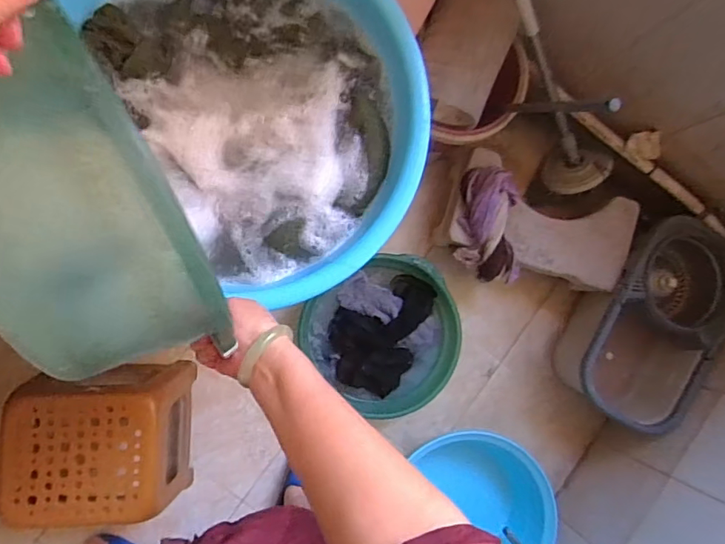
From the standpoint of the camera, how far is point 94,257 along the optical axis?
31.7 cm

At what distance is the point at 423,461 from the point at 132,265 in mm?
963

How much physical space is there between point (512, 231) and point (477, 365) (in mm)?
348

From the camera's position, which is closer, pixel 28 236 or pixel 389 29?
pixel 28 236

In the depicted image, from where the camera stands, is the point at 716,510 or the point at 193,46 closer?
the point at 193,46

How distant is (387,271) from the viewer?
1.156 m

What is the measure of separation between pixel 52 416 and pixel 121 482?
0.523 ft

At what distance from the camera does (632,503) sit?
43.87 inches

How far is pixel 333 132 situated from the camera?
0.642 m

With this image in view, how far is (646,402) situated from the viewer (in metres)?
1.180

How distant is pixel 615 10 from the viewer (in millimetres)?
958

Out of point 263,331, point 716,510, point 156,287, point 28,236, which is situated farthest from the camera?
point 716,510

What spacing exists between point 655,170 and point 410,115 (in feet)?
2.350

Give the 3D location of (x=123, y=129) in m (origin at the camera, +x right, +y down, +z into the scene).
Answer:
(-0.134, -0.080, 0.299)

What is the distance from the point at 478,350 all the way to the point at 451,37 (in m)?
0.699

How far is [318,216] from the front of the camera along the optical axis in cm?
64.2

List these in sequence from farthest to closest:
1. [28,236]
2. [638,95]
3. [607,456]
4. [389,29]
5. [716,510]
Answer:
1. [607,456]
2. [638,95]
3. [716,510]
4. [389,29]
5. [28,236]

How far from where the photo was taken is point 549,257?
1099 millimetres

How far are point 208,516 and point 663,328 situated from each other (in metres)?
1.052

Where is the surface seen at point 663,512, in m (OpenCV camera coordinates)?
(0.598, 0.478, 1.045)

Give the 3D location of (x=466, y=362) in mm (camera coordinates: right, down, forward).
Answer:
(248, 215, 1262)

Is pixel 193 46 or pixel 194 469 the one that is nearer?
pixel 193 46

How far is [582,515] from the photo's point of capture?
120.2 centimetres
